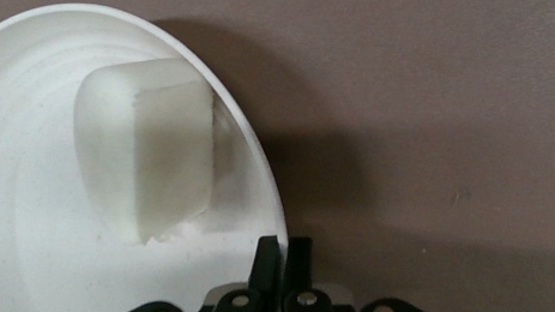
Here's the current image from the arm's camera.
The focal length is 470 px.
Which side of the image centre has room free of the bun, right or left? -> right
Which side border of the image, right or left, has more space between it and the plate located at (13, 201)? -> right
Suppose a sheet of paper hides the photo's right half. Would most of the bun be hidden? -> no
